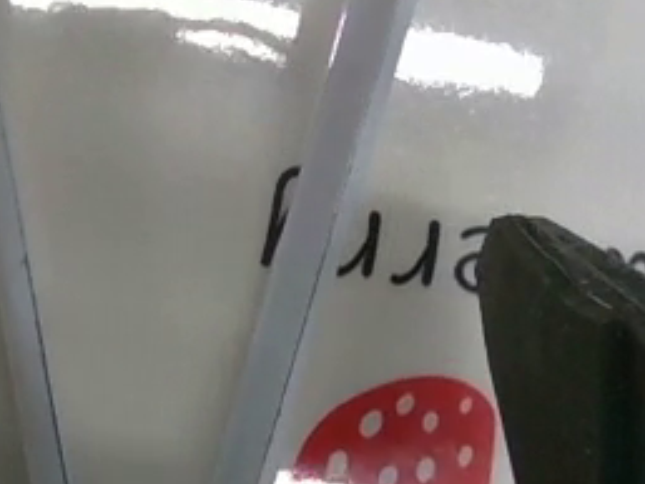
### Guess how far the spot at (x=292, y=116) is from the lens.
6.7in

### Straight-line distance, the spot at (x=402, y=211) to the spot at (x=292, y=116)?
0.9in

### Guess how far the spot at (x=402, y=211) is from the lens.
6.9in

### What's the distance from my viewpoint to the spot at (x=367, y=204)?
6.9in

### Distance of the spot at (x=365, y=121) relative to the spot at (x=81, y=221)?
1.8in

